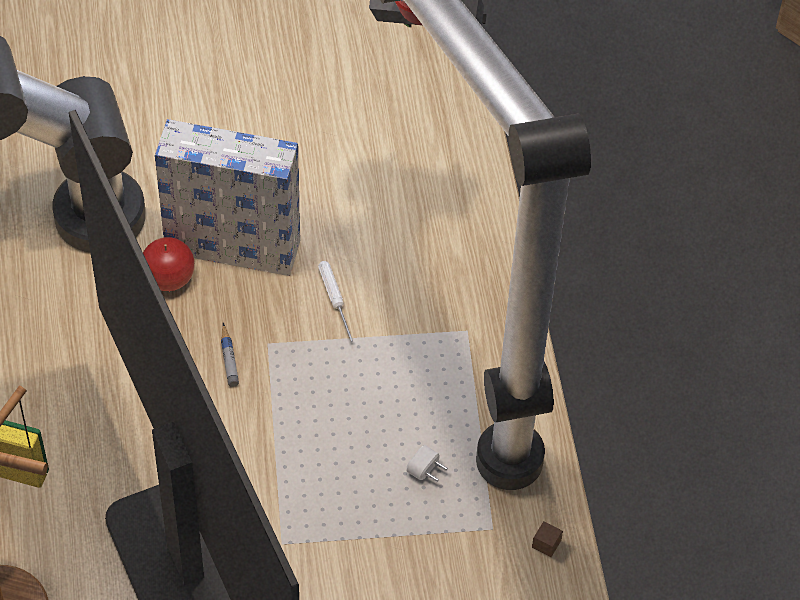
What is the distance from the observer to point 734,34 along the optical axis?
4.183m

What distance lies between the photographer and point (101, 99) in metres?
2.770

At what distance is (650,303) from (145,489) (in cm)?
136.5

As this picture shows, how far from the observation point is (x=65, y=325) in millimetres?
2850

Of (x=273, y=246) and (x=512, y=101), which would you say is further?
(x=273, y=246)

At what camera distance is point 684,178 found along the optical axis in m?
3.997

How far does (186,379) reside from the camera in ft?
7.468

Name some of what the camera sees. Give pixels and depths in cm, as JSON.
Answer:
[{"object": "block", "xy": [547, 539], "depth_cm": 266.9}, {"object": "box", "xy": [230, 195], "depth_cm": 277.9}]

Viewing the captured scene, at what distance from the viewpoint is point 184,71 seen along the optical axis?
10.105 ft

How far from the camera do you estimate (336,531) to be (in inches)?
106.20

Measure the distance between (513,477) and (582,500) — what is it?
0.091 m

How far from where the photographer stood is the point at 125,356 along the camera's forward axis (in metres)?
2.651

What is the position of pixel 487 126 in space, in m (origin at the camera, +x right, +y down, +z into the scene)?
(0.117, -0.231, 3.040)

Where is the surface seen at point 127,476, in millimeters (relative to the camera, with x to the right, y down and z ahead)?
(-326, 211, 2732)

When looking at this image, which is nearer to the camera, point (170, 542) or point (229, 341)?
point (170, 542)

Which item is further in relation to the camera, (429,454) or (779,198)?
(779,198)

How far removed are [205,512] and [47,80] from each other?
83.7 cm

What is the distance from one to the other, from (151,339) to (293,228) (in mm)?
478
